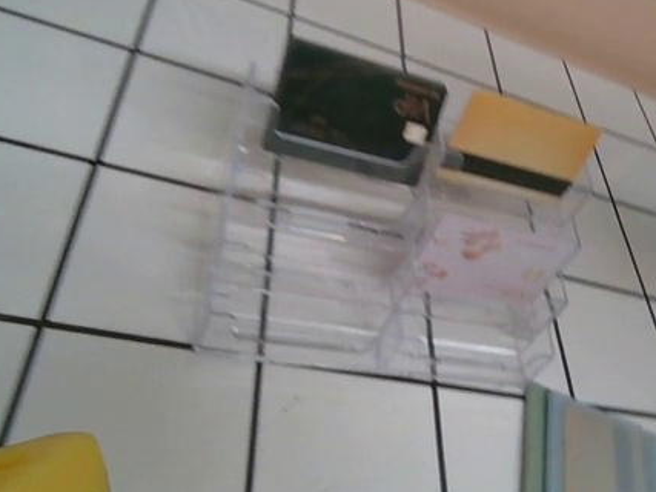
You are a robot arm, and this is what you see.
Q1. If you cut the picture in two and binned the half without the credit card at x=521, y=146, which half, right or left, did you bin?
A1. left

Q2. To move the view from the credit card at x=521, y=146 over to the dark card at x=354, y=117, should the camera pan left or right?
A2. left

